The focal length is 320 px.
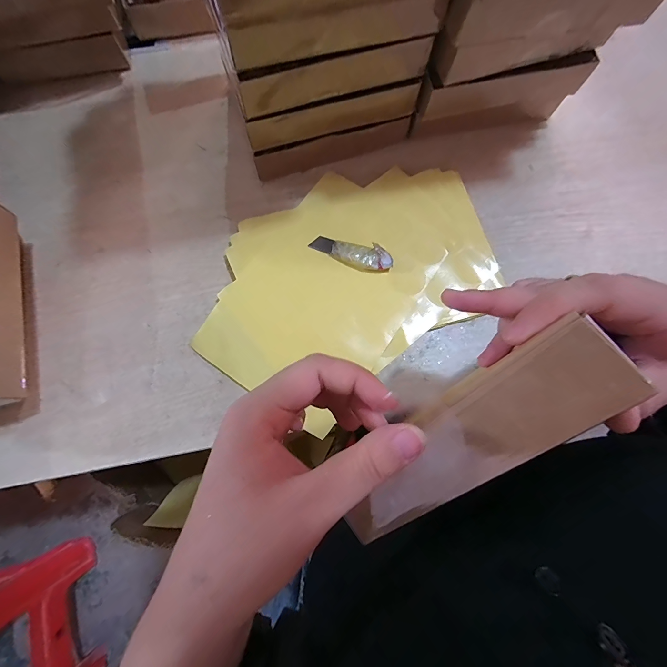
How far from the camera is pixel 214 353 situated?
36.5 centimetres

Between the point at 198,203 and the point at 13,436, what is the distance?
33.3 cm

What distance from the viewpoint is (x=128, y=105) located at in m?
0.436

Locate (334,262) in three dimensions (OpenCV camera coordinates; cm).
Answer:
(0.1, -8.5, 38.6)

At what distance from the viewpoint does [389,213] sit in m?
0.397

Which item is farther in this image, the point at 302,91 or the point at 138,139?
the point at 138,139

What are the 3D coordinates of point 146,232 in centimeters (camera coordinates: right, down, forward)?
(-23.4, -12.6, 40.3)

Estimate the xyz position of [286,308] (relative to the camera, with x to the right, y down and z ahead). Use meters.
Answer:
(-0.055, -0.029, 0.374)

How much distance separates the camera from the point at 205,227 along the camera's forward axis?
408mm

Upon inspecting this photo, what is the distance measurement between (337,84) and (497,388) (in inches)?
13.52

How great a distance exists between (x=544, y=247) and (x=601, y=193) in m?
0.107

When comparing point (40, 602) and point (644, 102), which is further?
point (40, 602)

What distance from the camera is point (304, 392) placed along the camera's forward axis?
151mm

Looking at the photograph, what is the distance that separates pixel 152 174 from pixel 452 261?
1.314ft

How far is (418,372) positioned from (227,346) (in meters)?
0.220

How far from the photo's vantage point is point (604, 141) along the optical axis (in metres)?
0.431

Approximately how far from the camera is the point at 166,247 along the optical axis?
0.400 meters

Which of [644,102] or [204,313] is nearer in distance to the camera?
[204,313]

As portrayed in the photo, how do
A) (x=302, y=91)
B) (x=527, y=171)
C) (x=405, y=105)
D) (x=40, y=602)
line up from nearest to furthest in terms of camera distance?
(x=302, y=91)
(x=405, y=105)
(x=527, y=171)
(x=40, y=602)

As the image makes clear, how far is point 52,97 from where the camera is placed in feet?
1.524

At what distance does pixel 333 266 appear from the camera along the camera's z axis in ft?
1.266

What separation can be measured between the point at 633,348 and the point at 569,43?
1.167 ft

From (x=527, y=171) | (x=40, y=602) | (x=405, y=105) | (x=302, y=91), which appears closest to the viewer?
(x=302, y=91)
